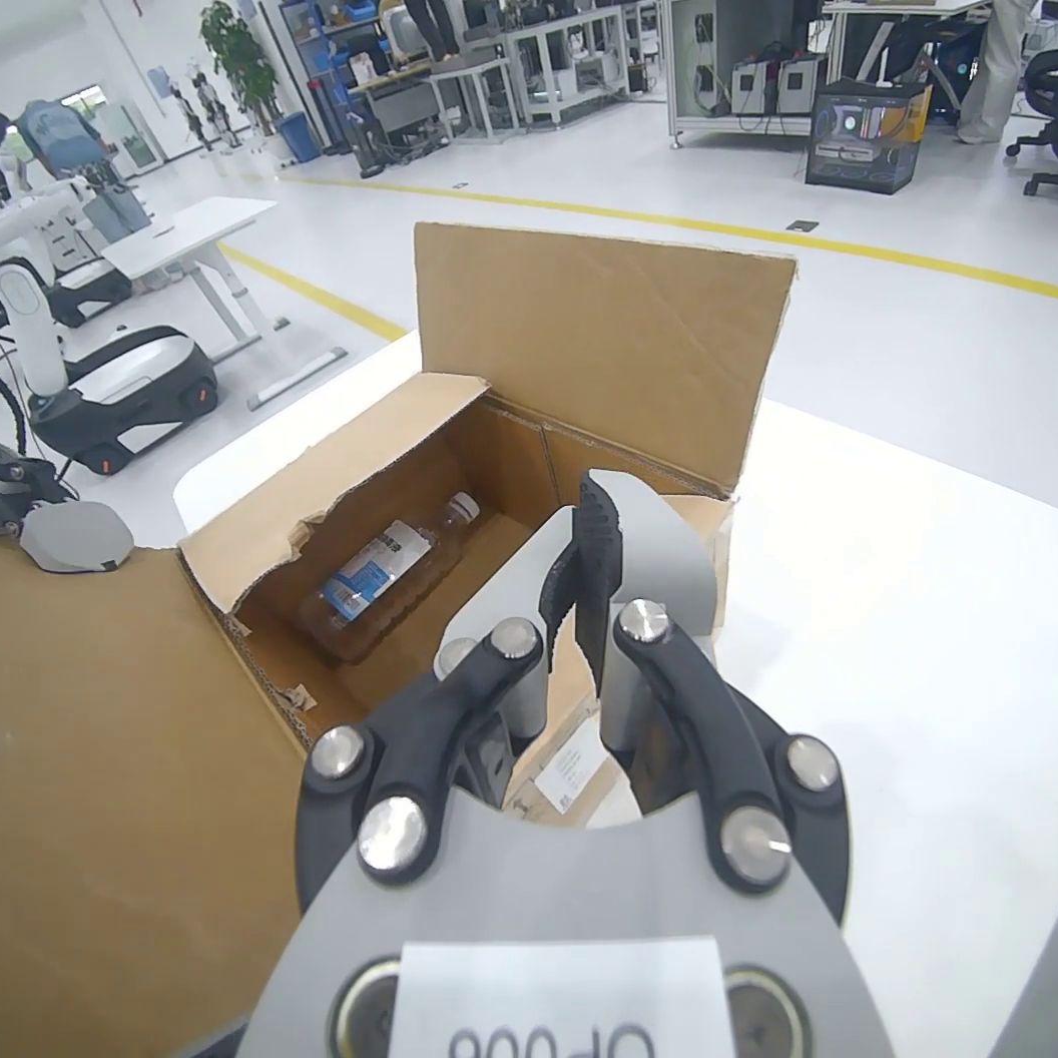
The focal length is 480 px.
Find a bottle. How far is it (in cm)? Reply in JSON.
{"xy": [405, 560], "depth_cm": 42.3}
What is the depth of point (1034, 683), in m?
0.31
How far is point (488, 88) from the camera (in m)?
4.18
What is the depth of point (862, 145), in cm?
212.9
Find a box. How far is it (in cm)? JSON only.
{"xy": [868, 130], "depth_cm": 208.5}
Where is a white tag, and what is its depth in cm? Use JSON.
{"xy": [623, 997], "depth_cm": 4.9}
